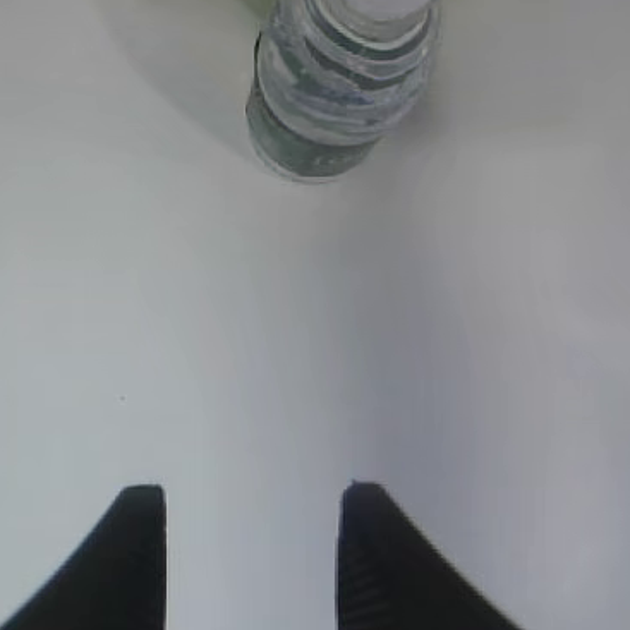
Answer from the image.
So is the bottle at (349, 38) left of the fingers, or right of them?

right

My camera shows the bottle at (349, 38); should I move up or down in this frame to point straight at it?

up

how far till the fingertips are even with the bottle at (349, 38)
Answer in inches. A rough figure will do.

6 inches

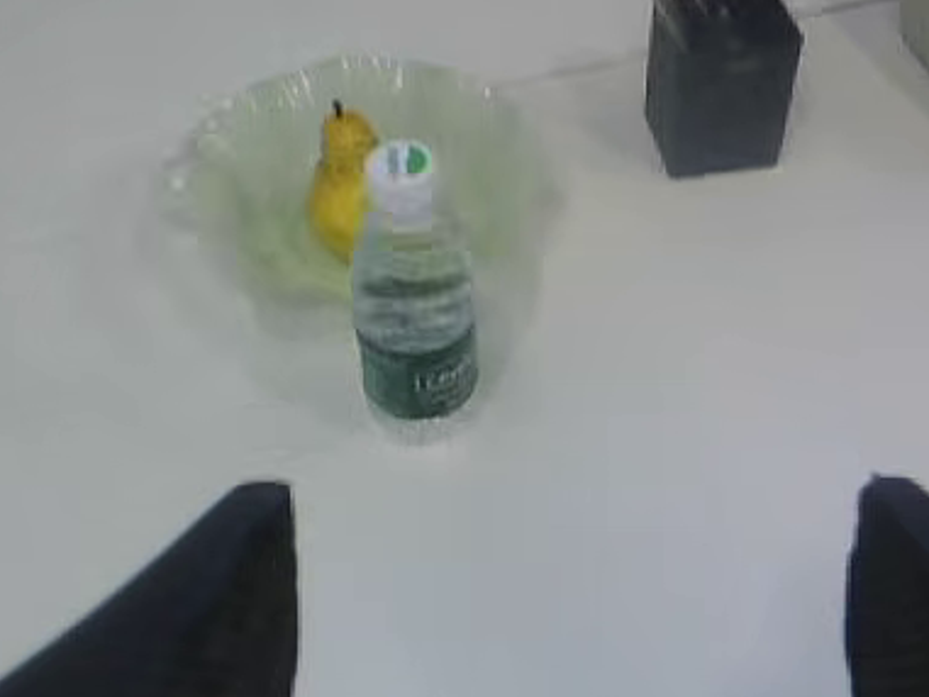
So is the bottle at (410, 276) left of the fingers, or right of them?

left

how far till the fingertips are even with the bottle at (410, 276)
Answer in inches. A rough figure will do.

16 inches

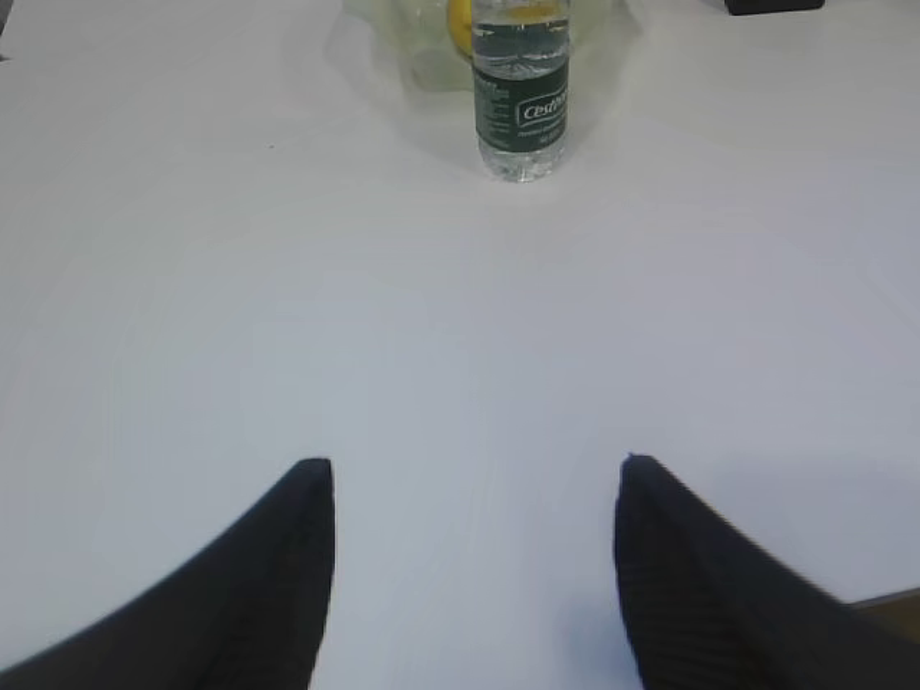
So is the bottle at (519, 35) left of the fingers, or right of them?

right

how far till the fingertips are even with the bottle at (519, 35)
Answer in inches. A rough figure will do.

13 inches

